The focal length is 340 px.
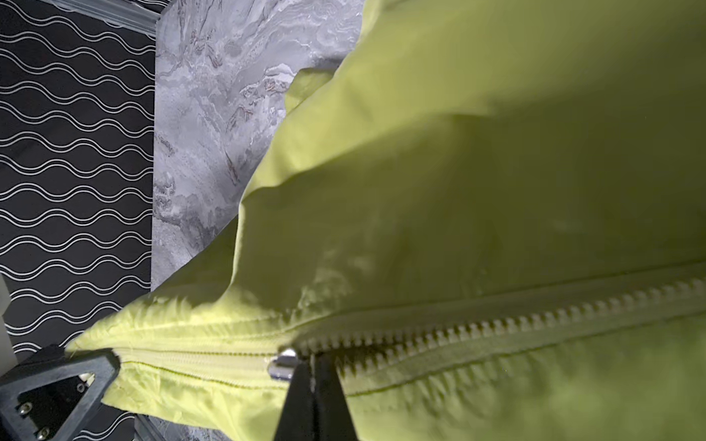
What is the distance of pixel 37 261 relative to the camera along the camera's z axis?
52.1 cm

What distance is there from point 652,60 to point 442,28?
7.8 cm

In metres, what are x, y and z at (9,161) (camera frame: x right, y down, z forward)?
(-0.564, -0.089, 0.486)

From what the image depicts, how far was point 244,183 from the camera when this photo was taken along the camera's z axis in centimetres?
39.9

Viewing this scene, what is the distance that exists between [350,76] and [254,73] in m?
0.251

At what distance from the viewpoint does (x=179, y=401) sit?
18.4 centimetres

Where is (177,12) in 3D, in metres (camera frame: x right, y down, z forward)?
(-0.302, -0.335, 0.524)

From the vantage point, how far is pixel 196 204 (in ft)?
1.585

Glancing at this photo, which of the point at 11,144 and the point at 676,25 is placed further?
the point at 11,144

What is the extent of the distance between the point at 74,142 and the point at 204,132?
305 mm

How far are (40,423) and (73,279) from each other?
0.453 metres

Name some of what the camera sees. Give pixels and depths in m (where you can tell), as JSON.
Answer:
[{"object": "small silver zipper slider", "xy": [282, 363], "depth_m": 0.105}, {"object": "chunky teeth", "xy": [531, 321]}]

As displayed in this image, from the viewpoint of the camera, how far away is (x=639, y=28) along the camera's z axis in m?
0.133

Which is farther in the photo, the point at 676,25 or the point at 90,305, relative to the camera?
the point at 90,305

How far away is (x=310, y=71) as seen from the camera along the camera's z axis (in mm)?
290

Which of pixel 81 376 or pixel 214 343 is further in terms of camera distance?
pixel 81 376

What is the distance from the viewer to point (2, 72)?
0.474m

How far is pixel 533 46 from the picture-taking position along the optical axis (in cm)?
14.7
